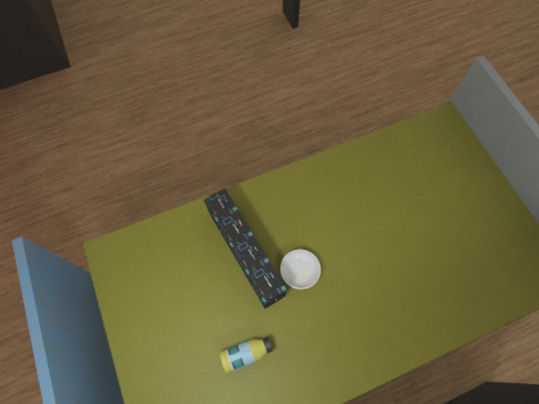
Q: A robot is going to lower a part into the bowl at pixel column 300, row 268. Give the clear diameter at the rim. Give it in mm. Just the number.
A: 82
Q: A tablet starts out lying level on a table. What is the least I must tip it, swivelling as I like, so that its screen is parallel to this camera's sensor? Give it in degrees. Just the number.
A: 22
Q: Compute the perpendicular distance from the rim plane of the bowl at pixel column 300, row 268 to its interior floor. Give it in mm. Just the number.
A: 16
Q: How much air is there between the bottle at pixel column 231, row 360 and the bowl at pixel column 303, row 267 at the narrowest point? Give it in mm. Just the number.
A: 114
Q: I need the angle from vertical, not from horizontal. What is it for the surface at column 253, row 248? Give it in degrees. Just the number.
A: 90
